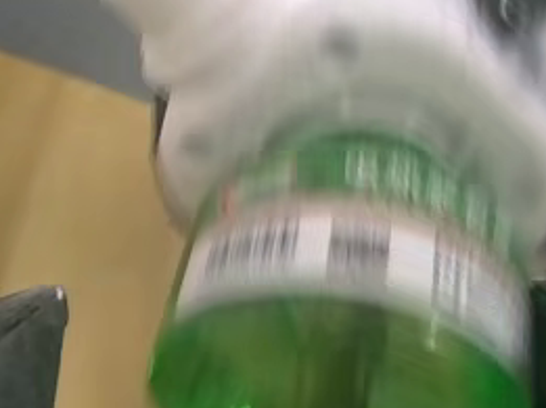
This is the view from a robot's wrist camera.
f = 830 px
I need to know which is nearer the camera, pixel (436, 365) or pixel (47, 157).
pixel (436, 365)
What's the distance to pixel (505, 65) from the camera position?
108 mm
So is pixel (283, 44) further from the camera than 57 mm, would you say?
yes
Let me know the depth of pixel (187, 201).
115 mm
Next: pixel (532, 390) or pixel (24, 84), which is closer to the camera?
pixel (532, 390)
